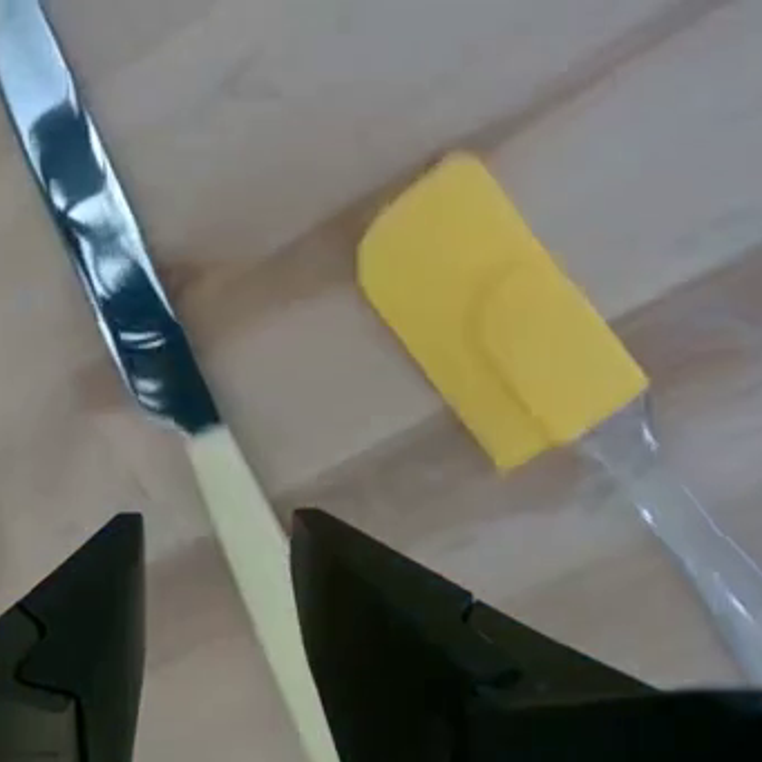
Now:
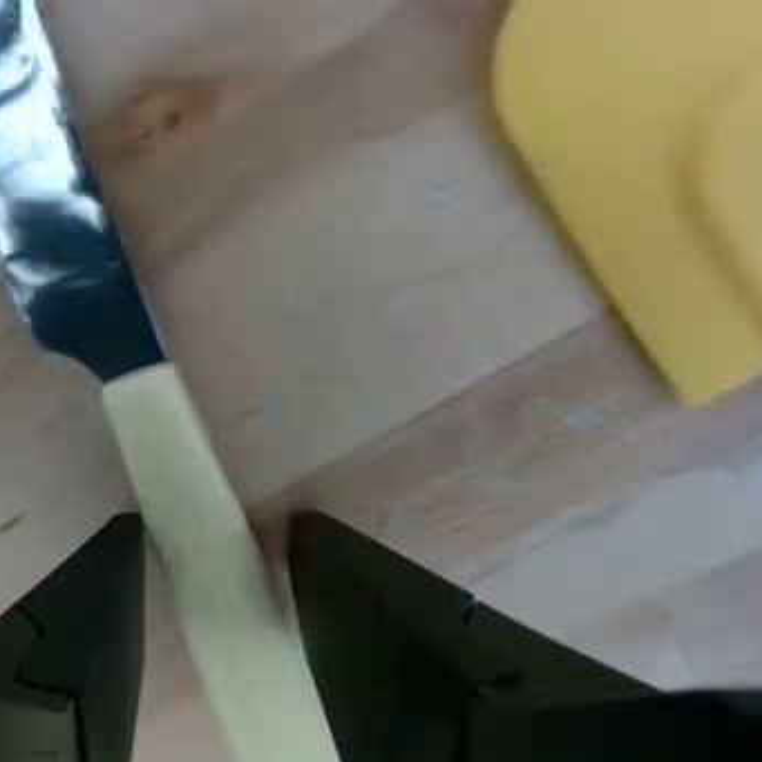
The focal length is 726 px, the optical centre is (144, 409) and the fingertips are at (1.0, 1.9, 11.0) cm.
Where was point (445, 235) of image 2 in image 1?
[344, 356]
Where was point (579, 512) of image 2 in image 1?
[450, 538]
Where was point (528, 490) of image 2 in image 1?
[410, 520]
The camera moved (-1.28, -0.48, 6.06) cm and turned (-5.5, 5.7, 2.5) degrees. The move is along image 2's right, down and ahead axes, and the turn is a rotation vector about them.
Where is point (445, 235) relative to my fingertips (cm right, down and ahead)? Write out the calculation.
Same point in image 1: (344, 356)
Lens distortion: small
With the camera's turn undone = (344, 356) rotated by (5.5, -5.7, -2.5) degrees = (266, 280)
Shift in x = 266 - 445 = -179 px
Pixels from centre = 266 - 144 = 122 px
Depth = (focal length · move right - pixels from centre · move ahead) / shift = (726 · (-1.28) - 122 · 6.06) / (-179) = (-929.28 - 739.32) / (-179) = -1668.6 / (-179) = 9.3 cm
Right of the camera = (x - centre x) · depth / focal length = (445 - 144) · 9.3 / 726 = 3.9 cm
Down from the camera = (y - centre y) · depth / focal length = (235 - 409) · 9.3 / 726 = -2.2 cm
From the fingertips = (right, down, depth) - fingertips = (3.9, -2.2, 9.3) - (1.0, 1.9, 11.0) = (2.9, -4.1, -1.7) cm
Between the fingers? no
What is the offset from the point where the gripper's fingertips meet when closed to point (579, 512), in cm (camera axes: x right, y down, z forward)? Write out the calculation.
Same point in image 1: (450, 538)
Lens distortion: small
With the camera's turn undone = (450, 538) rotated by (5.5, -5.7, -2.5) degrees = (369, 453)
Shift in x = 369 - 579 = -210 px
Pixels from centre = 369 - 144 = 225 px
Depth = (focal length · move right - pixels from centre · move ahead) / shift = (726 · (-1.28) - 225 · 6.06) / (-210) = (-929.28 - 1363.5) / (-210) = -2292.78 / (-210) = 10.9 cm
Right of the camera = (x - centre x) · depth / focal length = (579 - 144) · 10.9 / 726 = 6.5 cm
Down from the camera = (y - centre y) · depth / focal length = (512 - 409) · 10.9 / 726 = 1.5 cm
From the fingertips = (right, down, depth) - fingertips = (6.5, 1.5, 10.9) - (1.0, 1.9, 11.0) = (5.5, -0.4, -0.1) cm
Between the fingers? no
